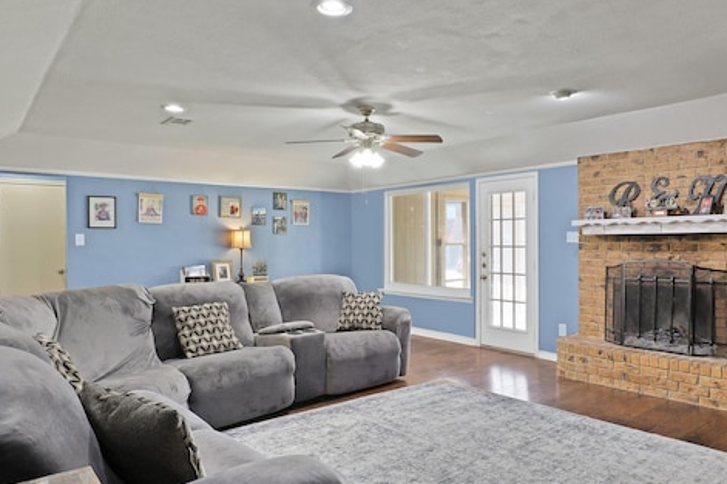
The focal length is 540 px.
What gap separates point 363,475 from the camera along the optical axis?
283 centimetres

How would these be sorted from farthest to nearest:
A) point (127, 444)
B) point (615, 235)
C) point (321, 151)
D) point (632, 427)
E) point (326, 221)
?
point (326, 221), point (321, 151), point (615, 235), point (632, 427), point (127, 444)

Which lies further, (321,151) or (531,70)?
(321,151)

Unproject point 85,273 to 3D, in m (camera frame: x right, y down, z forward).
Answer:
(-3.10, 0.37, 6.36)

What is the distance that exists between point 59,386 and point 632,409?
12.3ft

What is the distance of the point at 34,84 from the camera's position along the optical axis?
3919 millimetres

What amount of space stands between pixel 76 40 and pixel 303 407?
2790mm

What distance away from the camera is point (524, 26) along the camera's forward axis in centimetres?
291

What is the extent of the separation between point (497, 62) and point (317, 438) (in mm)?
2645

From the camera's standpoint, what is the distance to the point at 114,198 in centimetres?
658

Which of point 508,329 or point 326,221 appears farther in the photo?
point 326,221

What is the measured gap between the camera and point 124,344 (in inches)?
144

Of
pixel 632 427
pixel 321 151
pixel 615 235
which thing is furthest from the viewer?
pixel 321 151

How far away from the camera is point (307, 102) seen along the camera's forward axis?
14.5 feet

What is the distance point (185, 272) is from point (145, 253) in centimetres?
51

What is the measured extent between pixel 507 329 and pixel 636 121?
2.66 m

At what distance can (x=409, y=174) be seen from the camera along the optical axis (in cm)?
726

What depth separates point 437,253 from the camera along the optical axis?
713cm

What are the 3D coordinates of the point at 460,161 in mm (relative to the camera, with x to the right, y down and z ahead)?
(1168, -958, 6454)

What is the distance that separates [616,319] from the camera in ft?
16.0

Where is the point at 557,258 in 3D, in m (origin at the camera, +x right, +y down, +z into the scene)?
(2.06, 0.17, 5.60)

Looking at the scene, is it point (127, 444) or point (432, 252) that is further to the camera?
point (432, 252)

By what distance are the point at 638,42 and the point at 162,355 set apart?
3668 millimetres
